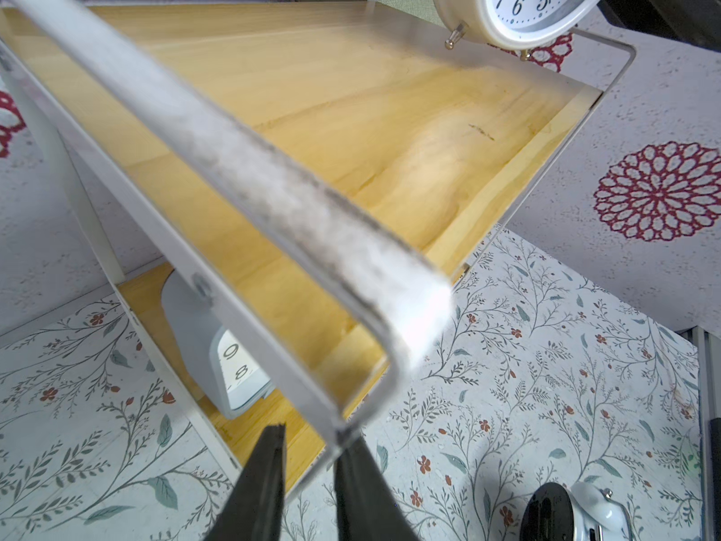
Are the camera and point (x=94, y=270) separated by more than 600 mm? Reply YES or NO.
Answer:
NO
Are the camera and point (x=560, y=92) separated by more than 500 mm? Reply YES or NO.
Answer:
NO
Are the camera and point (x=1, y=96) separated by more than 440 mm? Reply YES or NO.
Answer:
NO
